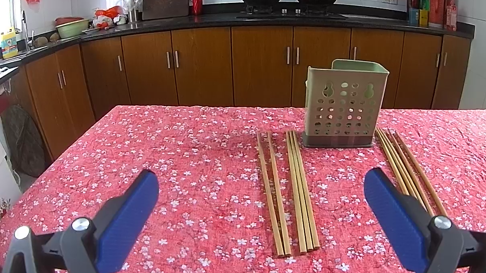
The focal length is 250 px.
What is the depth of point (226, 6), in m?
1.88
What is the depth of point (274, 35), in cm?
145.7
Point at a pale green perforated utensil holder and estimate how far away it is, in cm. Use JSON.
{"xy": [345, 95], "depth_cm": 37.8}
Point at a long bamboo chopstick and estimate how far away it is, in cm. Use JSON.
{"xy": [264, 173], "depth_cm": 35.3}
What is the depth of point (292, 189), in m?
0.32
